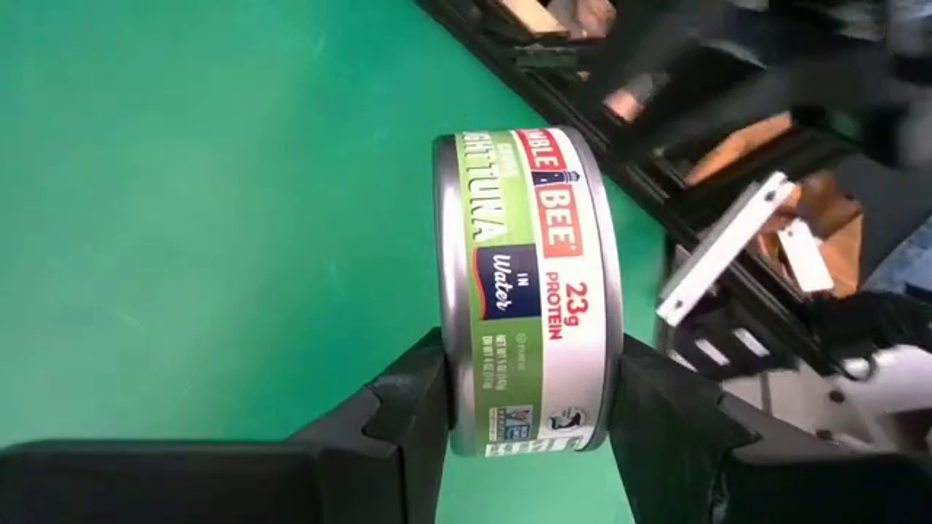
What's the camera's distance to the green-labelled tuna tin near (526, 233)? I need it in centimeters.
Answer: 9.1 cm
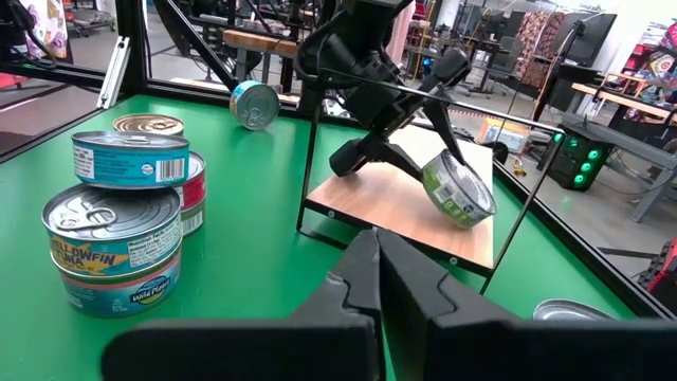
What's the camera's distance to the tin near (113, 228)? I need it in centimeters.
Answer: 22.5 cm
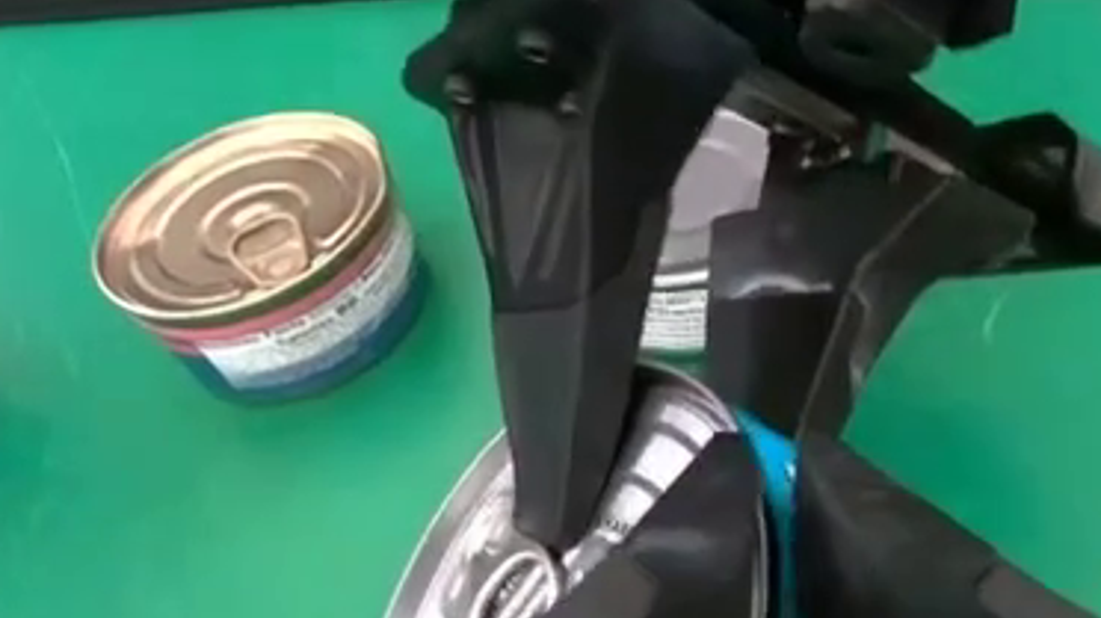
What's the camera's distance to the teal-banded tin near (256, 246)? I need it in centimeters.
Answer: 26.9 cm
